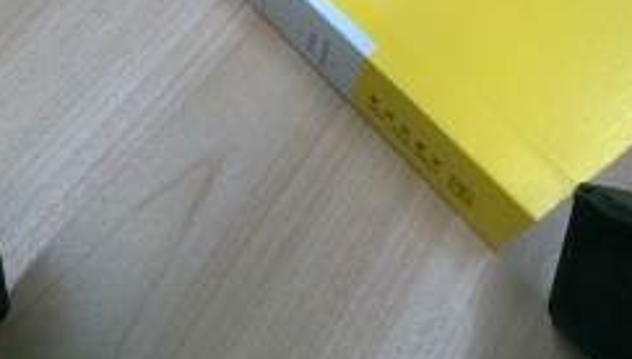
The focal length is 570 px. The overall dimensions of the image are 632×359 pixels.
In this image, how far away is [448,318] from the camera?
0.098 metres

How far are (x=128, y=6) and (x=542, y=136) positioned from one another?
8.5cm

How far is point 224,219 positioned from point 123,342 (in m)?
0.028

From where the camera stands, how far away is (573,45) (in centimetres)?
10.3

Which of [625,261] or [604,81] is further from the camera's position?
[604,81]

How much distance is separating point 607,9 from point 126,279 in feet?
0.310

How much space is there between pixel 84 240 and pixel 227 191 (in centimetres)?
2.7

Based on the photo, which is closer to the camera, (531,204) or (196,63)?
(531,204)

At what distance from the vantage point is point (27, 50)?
4.36 inches

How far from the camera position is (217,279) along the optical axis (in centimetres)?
9.5

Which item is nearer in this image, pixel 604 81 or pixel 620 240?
pixel 620 240

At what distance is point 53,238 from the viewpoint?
9.4 centimetres

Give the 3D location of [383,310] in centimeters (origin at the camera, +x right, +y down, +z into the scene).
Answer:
(1.1, 2.2, 9.7)

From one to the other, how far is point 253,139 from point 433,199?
35 mm

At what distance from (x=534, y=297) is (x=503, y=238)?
0.47 inches

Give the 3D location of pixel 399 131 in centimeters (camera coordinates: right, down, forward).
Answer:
(1.4, -0.8, 10.6)

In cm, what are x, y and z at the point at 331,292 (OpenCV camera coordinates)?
(0.2, 2.0, 9.7)

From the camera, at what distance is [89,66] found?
11.1 cm

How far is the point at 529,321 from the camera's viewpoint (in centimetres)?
10.0

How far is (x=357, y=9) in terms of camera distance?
0.341 ft

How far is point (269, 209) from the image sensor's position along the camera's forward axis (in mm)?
103
